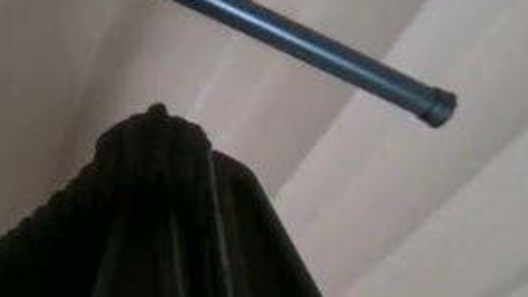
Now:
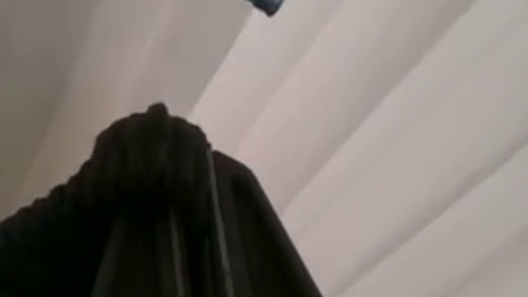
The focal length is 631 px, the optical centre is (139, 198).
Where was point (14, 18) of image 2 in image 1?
[115, 88]
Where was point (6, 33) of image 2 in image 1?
[106, 102]
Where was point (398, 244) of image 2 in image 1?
out of view
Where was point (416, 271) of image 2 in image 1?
out of view
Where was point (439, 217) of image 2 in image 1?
out of view
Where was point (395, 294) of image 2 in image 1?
out of view
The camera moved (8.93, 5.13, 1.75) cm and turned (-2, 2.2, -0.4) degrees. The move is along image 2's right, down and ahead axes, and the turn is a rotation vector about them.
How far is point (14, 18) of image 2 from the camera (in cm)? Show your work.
Match in image 1: (115, 88)
Lens distortion: small
Corrected for the turn = (115, 88) rotated by (2, -2.2, 0.4) degrees = (91, 65)
Shift in x = 91 - 14 = 77 px
Pixels from centre = 91 - 139 = -48 px
Depth = (focal length × move right - pixels from centre × move ahead) / shift = (631 × 8.93 - (-48) × 1.75) / 77 = (5634.83 - (-84)) / 77 = 5718.83 / 77 = 74.3 cm
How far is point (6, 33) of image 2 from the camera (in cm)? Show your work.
Match in image 1: (106, 102)
Lens distortion: small
Corrected for the turn = (106, 102) rotated by (2, -2.2, 0.4) degrees = (82, 79)
Shift in x = 82 - 6 = 76 px
Pixels from centre = 82 - 139 = -57 px
Depth = (focal length × move right - pixels from centre × move ahead) / shift = (631 × 8.93 - (-57) × 1.75) / 76 = (5634.83 - (-99.75)) / 76 = 5734.58 / 76 = 75.5 cm
